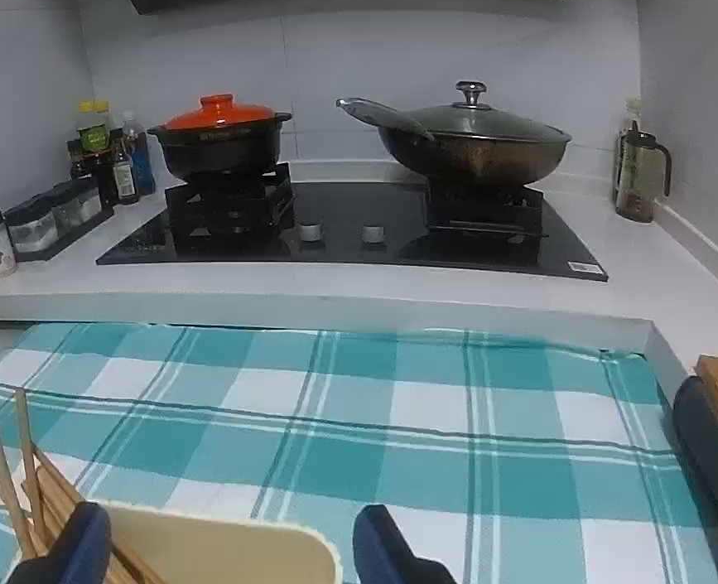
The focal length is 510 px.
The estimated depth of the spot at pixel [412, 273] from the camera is 0.649 m.
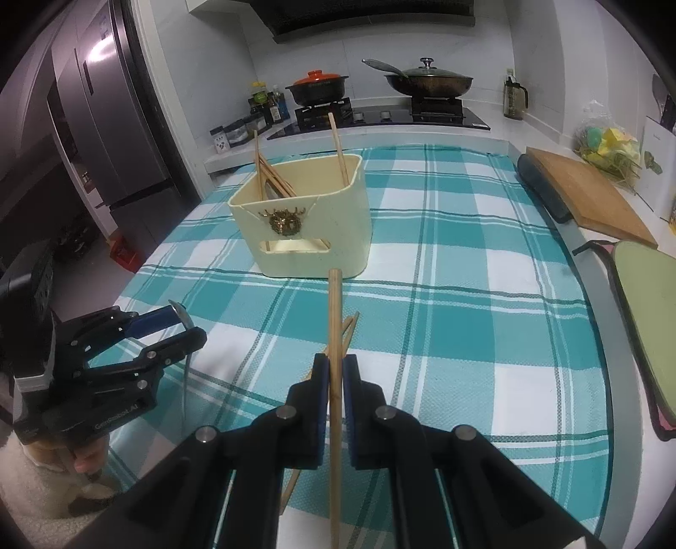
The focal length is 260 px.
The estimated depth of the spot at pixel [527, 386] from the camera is 0.191 m.
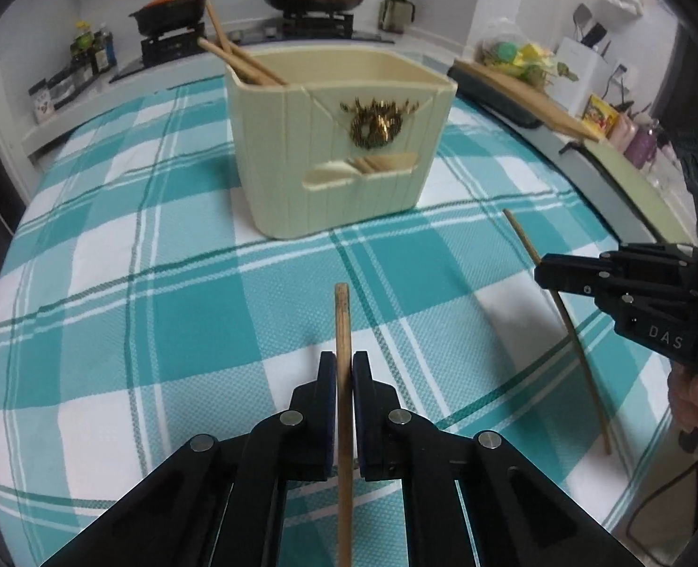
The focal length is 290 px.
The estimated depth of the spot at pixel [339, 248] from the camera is 0.225 m.
